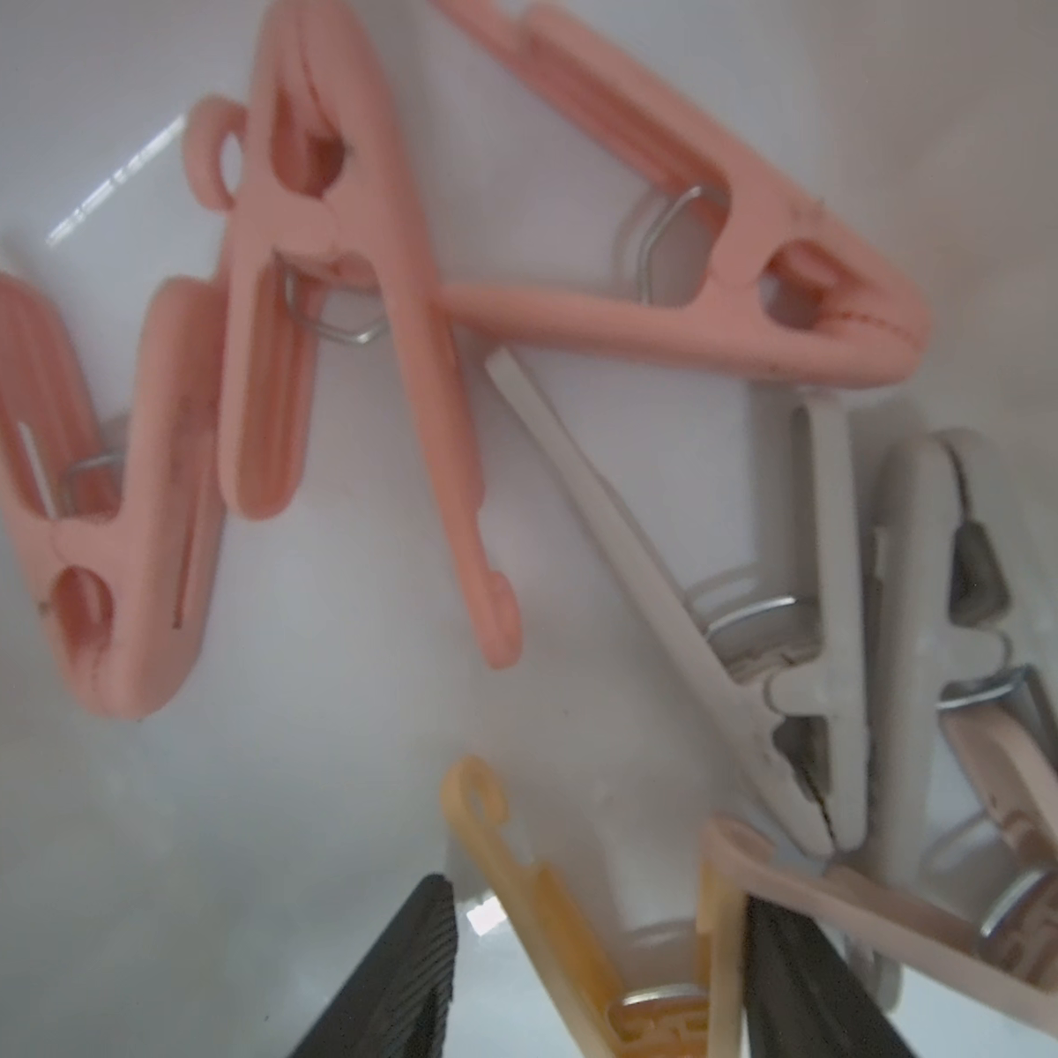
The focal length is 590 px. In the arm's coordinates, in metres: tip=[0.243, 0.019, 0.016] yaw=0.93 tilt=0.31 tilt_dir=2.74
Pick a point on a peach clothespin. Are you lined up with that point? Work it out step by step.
Peach clothespin: pixel (114, 545)
Spot straight below the gripper: (601, 887)
Gap right in the image ≈ -0.066 m
Gap up in the image ≈ 0.053 m
Image right, in the arm's axes = (cos(yaw), sin(yaw)) = (cos(0.93), sin(0.93)) = (0.598, 0.802)
Image up, in the arm's axes = (-sin(yaw), cos(yaw)) = (-0.802, 0.598)
Move = gap right × image right + gap up × image up = -0.066 × (0.598, 0.802) + 0.053 × (-0.802, 0.598) = (-0.082, -0.021) m
Goal = tip + move = (0.243, 0.019) + (-0.082, -0.021) = (0.161, -0.002) m
Distance to move = √((-0.082)² + (-0.021)²) = 0.085 m
Lined up (within 0.02 m)? 0.085 ≥ 0.02, so no
